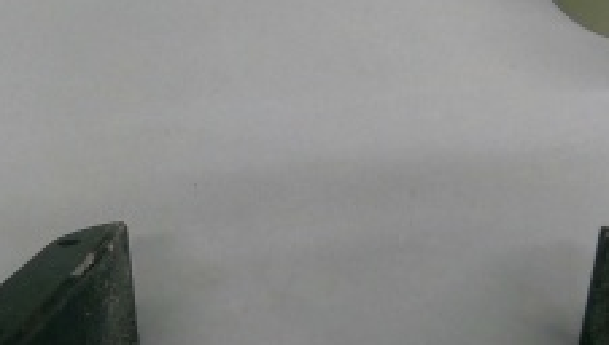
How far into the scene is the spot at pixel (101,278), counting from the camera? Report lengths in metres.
That's 0.078 metres.
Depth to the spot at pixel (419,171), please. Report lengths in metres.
The depth is 0.119 metres.
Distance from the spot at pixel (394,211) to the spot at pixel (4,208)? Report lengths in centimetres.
About 7.7 centimetres apart.
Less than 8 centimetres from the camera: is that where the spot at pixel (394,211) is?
No.
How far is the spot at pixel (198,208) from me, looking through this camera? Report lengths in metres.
0.114 metres.
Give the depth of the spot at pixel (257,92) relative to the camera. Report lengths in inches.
5.1 inches.
